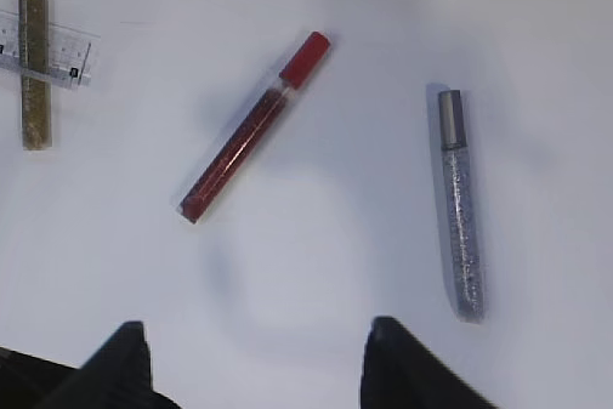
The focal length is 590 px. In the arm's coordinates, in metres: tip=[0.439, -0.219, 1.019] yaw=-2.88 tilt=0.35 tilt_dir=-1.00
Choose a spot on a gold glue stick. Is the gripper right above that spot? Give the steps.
Gold glue stick: pixel (33, 45)
Where the gripper would land: (288, 219)
Offset right in the picture ≈ -0.150 m
Offset up in the picture ≈ 0.101 m
Picture right, in the arm's axes = (cos(yaw), sin(yaw)) = (cos(-2.88), sin(-2.88)) = (-0.966, -0.259)
Picture up, in the arm's axes = (-sin(yaw), cos(yaw)) = (0.259, -0.966)
Move = offset right * picture right + offset up * picture up = -0.150 * (-0.966, -0.259) + 0.101 * (0.259, -0.966) = (0.171, -0.059) m
Goal = tip + move = (0.439, -0.219) + (0.171, -0.059) = (0.610, -0.278) m
Distance to move = sqrt(0.171^2 + (-0.059)^2) = 0.181 m
Lined up (within 0.02 m)? 0.181 >= 0.02, so no
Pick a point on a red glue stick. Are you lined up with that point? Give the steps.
Red glue stick: pixel (254, 125)
Where the gripper would land: (288, 219)
Offset right in the picture ≈ -0.020 m
Offset up in the picture ≈ 0.054 m
Picture right, in the arm's axes = (cos(yaw), sin(yaw)) = (cos(-2.88), sin(-2.88)) = (-0.966, -0.259)
Picture up, in the arm's axes = (-sin(yaw), cos(yaw)) = (0.259, -0.966)
Move = offset right * picture right + offset up * picture up = -0.020 * (-0.966, -0.259) + 0.054 * (0.259, -0.966) = (0.033, -0.047) m
Goal = tip + move = (0.439, -0.219) + (0.033, -0.047) = (0.472, -0.266) m
Distance to move = sqrt(0.033^2 + (-0.047)^2) = 0.057 m
Lined up (within 0.02 m)? 0.057 >= 0.02, so no
